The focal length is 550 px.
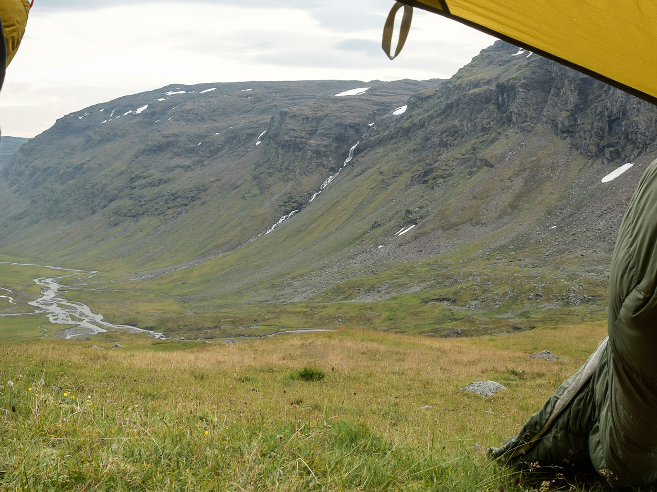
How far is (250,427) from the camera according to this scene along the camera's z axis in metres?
5.09

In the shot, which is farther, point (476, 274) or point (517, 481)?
point (476, 274)

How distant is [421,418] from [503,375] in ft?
28.0

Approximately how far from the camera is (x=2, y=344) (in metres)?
19.3

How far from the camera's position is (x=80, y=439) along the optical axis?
3.93m

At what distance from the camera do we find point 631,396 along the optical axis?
3.80 meters

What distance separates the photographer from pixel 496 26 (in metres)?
3.42

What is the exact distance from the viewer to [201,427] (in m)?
4.79

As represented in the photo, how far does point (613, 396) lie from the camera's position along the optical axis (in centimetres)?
406

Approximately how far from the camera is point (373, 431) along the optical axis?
5643 mm

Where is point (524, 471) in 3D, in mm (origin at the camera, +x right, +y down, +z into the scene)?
(1583, 1851, 4706)

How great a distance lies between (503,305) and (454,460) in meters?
64.1

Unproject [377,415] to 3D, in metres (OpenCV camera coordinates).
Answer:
(0.94, 3.35, 11.02)

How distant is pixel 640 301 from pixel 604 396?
49.7 inches

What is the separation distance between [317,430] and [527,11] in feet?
12.9

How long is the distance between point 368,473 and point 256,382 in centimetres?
1167

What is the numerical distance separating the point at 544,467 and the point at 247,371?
1332 centimetres

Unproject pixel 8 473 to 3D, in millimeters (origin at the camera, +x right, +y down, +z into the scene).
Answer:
(-1975, 1412, 3199)

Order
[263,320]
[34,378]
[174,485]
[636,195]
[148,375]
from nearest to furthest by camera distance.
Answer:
[174,485] < [636,195] < [34,378] < [148,375] < [263,320]

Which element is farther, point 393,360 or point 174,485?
point 393,360

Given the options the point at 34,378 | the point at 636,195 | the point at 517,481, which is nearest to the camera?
the point at 636,195

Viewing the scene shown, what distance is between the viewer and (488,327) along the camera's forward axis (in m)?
55.8

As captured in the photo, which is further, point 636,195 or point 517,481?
point 517,481
